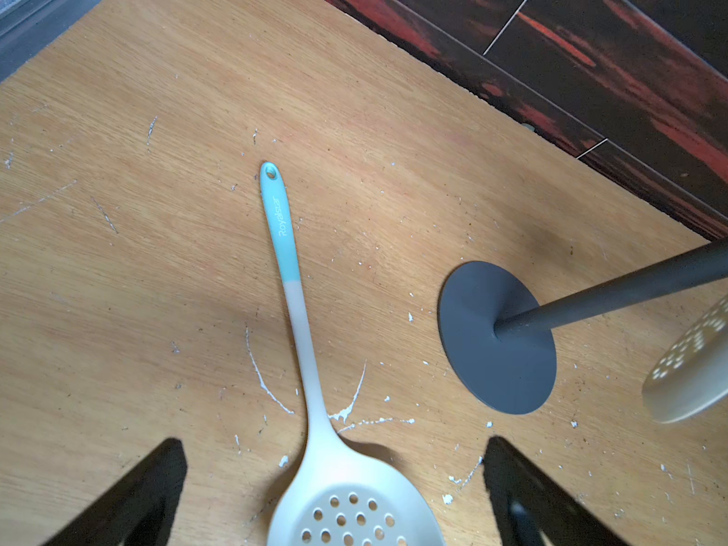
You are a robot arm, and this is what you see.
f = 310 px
Q1. how to center the jaws on the handle located at x=275, y=202? left or right, up or down, how much
Measure in centimeters.
A1. 4.3 centimeters left, 2.4 centimeters up

Q2. Work out how far the pole is from the camera's viewpoint. Measure in centimeters.
A2. 19.2 centimeters

Q3. remaining fingertip advance to the handle located at x=275, y=202? Measure in centimeters.
A3. 19.3 centimeters

Q4. For the pole, what's the left/right correction for the gripper? Measure in centimeters.
A4. 20.0 centimeters right

